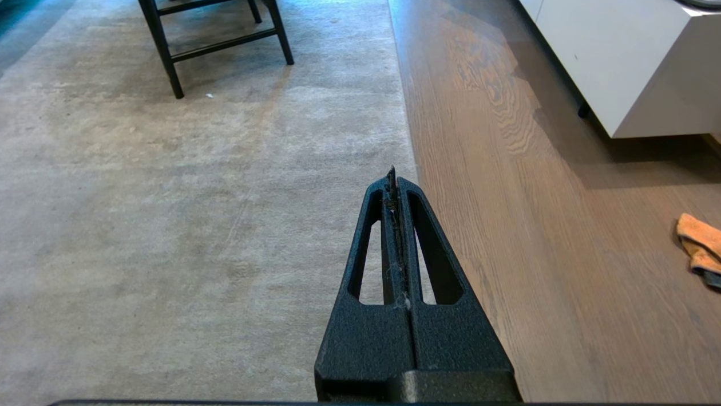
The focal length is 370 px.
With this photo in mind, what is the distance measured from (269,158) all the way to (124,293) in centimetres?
49.0

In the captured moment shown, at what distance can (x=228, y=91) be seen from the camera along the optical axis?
50.19 inches

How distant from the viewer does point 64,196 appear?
998 millimetres

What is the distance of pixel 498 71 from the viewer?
1.30 meters

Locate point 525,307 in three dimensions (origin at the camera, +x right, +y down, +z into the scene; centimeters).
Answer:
(34.8, 22.1, 76.9)

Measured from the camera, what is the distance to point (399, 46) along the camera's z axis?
1.42 meters

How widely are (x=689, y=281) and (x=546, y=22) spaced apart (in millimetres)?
886

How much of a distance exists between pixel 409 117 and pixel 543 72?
53.7cm

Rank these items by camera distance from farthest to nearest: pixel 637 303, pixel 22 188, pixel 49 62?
pixel 49 62 > pixel 22 188 > pixel 637 303

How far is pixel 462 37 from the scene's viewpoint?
1.45 metres

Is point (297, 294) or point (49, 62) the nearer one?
point (297, 294)

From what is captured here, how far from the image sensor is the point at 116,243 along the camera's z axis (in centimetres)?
89.9

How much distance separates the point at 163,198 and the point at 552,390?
999 mm

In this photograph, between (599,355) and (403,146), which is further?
(403,146)

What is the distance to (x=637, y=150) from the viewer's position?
103.8cm

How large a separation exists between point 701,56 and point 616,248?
42.5cm

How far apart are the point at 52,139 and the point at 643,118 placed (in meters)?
1.66

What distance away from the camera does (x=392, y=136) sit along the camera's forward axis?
3.620 feet

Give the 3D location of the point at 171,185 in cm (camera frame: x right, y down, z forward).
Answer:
(-52.0, -4.6, 101.2)

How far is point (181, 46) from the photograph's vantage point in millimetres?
1462

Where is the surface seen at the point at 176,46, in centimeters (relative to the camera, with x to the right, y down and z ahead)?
(-72.6, -61.6, 146.1)

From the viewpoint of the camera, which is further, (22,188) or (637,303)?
(22,188)

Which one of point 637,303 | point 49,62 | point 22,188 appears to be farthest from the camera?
point 49,62
